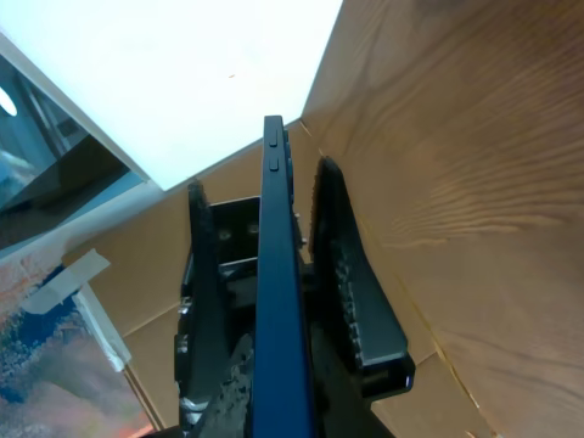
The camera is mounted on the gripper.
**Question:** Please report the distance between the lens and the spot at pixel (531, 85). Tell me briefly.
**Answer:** 339 millimeters.

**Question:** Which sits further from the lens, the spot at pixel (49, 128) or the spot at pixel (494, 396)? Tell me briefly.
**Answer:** The spot at pixel (494, 396), by depth.

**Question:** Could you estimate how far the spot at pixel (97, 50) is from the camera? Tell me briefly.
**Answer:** The spot at pixel (97, 50) sits about 369 millimeters away.

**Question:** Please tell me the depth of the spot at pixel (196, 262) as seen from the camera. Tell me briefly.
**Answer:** 130 millimeters, roughly.

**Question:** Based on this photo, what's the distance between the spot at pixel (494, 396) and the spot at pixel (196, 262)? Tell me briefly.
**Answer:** The distance is about 805 millimeters.

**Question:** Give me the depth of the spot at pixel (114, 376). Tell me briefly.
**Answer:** About 765 millimeters.

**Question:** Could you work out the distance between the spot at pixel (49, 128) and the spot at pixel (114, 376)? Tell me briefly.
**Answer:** Just about 513 millimeters.

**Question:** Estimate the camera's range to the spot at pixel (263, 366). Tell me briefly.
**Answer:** It's about 71 millimeters away.

